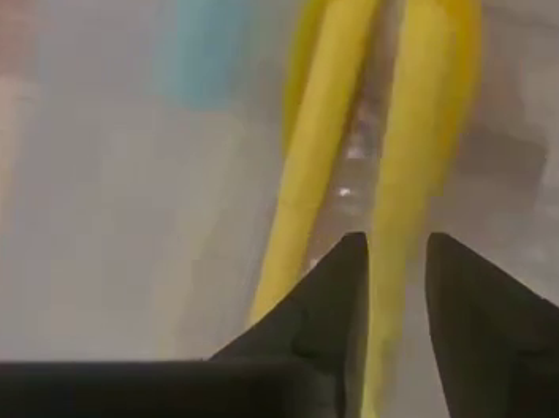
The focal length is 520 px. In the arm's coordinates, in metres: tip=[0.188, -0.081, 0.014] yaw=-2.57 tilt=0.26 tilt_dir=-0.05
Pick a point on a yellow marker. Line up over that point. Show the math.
Yellow marker: at (393, 165)
Spot straight below the gripper: (413, 216)
Offset right in the picture: about -0.006 m
Offset up in the picture: about 0.013 m
Picture right, in the arm's axes = (cos(yaw), sin(yaw)) = (cos(-2.57), sin(-2.57)) = (-0.841, -0.541)
Picture up, in the arm's axes = (-sin(yaw), cos(yaw)) = (0.541, -0.841)
Move = offset right * picture right + offset up * picture up = -0.006 * (-0.841, -0.541) + 0.013 * (0.541, -0.841) = (0.012, -0.008) m
Goal = tip + move = (0.188, -0.081) + (0.012, -0.008) = (0.200, -0.089) m
Length of the move = sqrt(0.012^2 + (-0.008)^2) = 0.014 m
Already lined up (within 0.02 m)? 0.014 < 0.02, so yes
